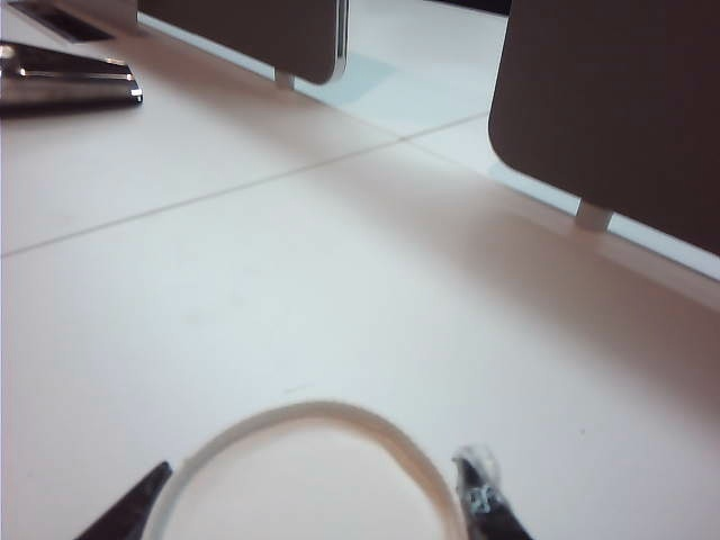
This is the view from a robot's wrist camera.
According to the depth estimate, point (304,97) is 593 mm from the camera.
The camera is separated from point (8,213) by 349 mm.
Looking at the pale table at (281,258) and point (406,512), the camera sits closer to point (406,512).
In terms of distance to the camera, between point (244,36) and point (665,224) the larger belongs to point (244,36).
